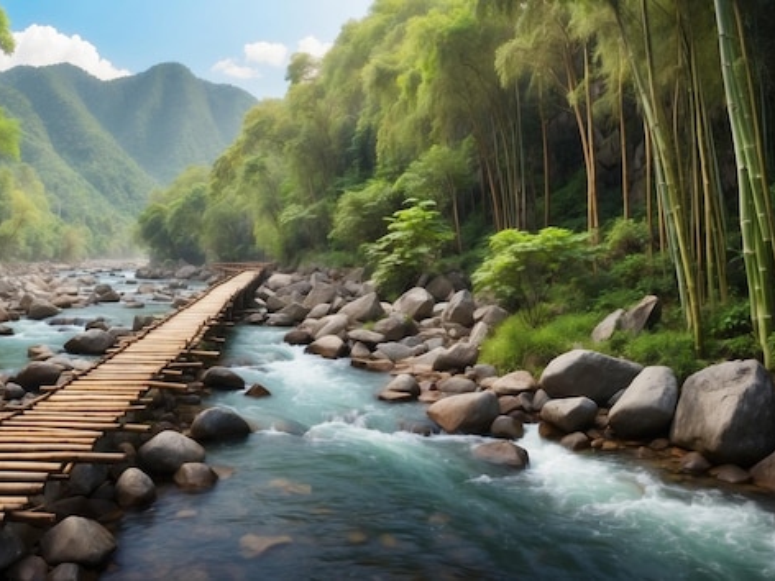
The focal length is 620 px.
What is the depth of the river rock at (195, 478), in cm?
579.3
